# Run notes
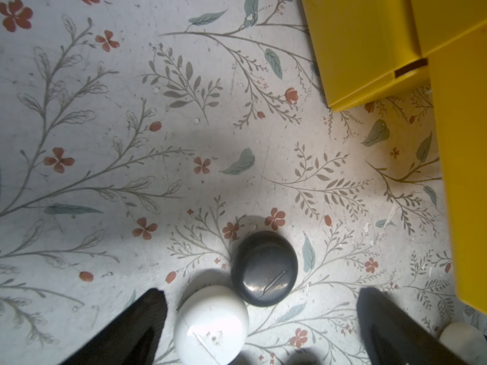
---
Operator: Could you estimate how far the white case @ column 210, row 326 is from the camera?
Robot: 131 millimeters
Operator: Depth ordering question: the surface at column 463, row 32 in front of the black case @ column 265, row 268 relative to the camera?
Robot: yes
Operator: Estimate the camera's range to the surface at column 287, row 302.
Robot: 163 millimeters
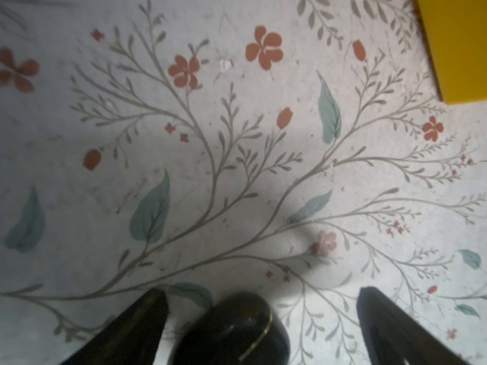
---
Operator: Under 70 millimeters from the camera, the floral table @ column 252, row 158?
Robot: no
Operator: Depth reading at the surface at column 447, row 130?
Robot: 110 millimeters
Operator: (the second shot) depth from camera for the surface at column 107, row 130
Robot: 86 millimeters
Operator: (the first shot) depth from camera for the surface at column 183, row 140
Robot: 146 millimeters
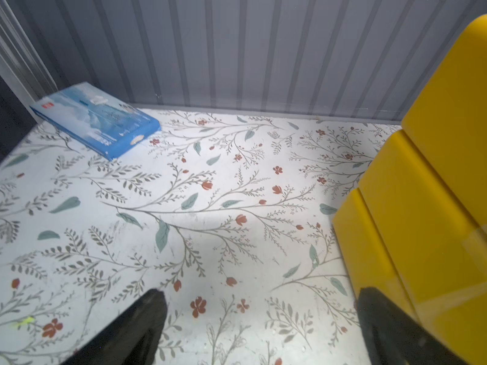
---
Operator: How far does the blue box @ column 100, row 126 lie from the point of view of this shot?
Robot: 347 millimeters
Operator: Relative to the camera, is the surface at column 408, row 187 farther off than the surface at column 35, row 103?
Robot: no
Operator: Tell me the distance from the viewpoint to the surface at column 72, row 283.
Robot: 222 millimeters
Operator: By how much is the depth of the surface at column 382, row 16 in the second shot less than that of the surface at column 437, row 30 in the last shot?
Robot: 258 millimeters
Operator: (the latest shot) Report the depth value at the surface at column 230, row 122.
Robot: 407 millimeters
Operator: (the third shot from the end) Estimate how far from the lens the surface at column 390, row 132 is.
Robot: 181 millimeters
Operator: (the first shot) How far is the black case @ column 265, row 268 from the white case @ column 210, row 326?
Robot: 47 millimeters
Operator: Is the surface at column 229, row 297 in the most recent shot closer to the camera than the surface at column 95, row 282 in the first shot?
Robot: no
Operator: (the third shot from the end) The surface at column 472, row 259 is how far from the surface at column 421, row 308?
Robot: 144 millimeters
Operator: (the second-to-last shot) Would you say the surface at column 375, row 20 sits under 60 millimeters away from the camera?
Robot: no
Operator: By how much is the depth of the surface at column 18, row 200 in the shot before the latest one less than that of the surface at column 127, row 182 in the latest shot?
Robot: 220 millimeters
